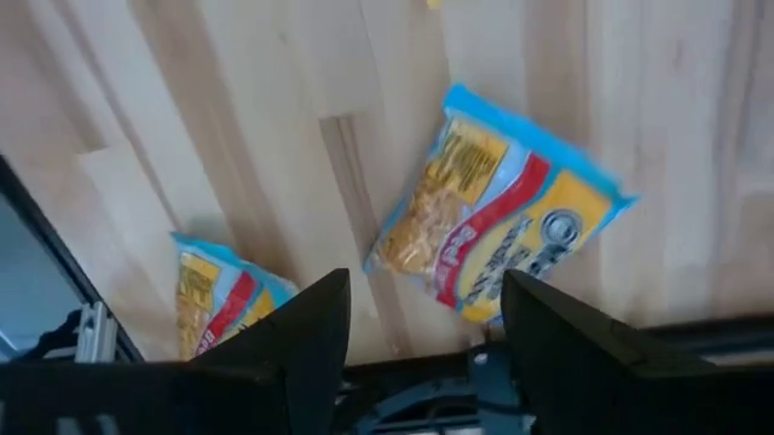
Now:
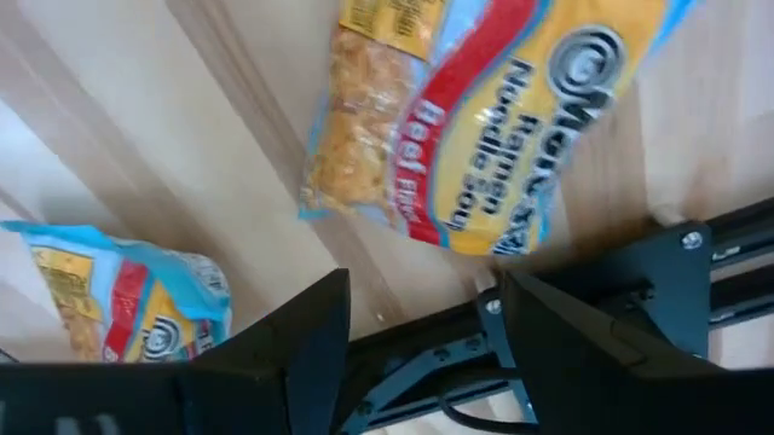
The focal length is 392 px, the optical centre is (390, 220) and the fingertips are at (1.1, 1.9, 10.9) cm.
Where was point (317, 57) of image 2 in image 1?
[402, 178]
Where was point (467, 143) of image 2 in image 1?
[486, 254]
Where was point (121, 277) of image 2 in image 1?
[238, 284]
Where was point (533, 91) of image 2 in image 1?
[530, 235]
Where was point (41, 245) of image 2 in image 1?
[188, 252]
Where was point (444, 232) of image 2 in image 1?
[460, 303]
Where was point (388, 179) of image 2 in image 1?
[434, 264]
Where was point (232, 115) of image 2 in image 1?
[337, 195]
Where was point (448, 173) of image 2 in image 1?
[471, 269]
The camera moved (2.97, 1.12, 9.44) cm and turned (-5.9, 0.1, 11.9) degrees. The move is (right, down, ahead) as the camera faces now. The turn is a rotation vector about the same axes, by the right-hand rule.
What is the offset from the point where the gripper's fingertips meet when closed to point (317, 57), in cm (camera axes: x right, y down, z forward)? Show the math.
In image 1: (402, 178)
Lens distortion: small
Corrected for the turn = (402, 178) rotated by (5.9, -0.1, -11.9) degrees = (388, 135)
Parallax in y = 135 − 57 = 78 px
Pixels from centre = 135 − 220 = -85 px
Depth = (focal length × move down − pixels from centre × move ahead) ÷ parallax = (392 × 1.12 − (-85) × 9.44) ÷ 78 = (439.04 − (-802.4)) ÷ 78 = 1241.44 ÷ 78 = 15.9 cm
Right of the camera = (x − centre x) × depth ÷ focal length = (317 − 390) × 15.9 ÷ 392 = -3.0 cm
Down from the camera = (y − centre y) × depth ÷ focal length = (57 − 220) × 15.9 ÷ 392 = -6.6 cm
Offset = (right, down, depth) − fingertips = (-3.0, -6.6, 15.9) − (1.1, 1.9, 10.9) = (-4.1, -8.5, 5.0) cm
Between the fingers? no
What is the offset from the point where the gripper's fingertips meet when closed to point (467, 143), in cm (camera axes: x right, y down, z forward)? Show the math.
In image 1: (486, 254)
Lens distortion: small
Corrected for the turn = (486, 254) rotated by (5.9, -0.1, -11.9) degrees = (486, 193)
Parallax in y = 193 − 143 = 50 px
Pixels from centre = 193 − 220 = -27 px
Depth = (focal length × move down − pixels from centre × move ahead) ÷ parallax = (392 × 1.12 − (-27) × 9.44) ÷ 50 = (439.04 − (-254.88)) ÷ 50 = 693.92 ÷ 50 = 13.9 cm
Right of the camera = (x − centre x) × depth ÷ focal length = (467 − 390) × 13.9 ÷ 392 = 2.7 cm
Down from the camera = (y − centre y) × depth ÷ focal length = (143 − 220) × 13.9 ÷ 392 = -2.7 cm
Offset = (right, down, depth) − fingertips = (2.7, -2.7, 13.9) − (1.1, 1.9, 10.9) = (1.6, -4.6, 3.0) cm
Between the fingers? no
